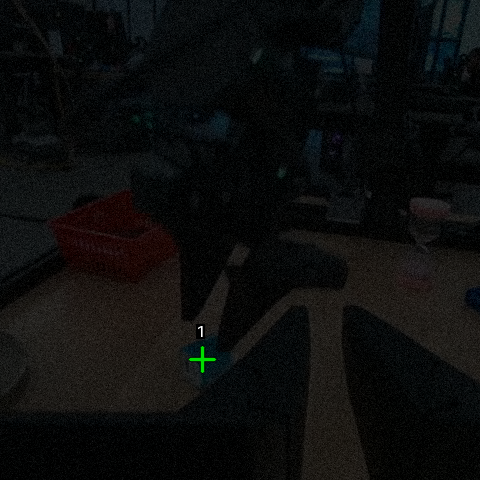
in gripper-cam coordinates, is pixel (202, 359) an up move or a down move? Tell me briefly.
Down, in the camera frame.

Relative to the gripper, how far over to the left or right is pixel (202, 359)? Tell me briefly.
About 6.9cm to the left, I think.

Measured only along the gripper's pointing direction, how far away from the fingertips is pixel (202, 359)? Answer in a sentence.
It's 17.0cm.

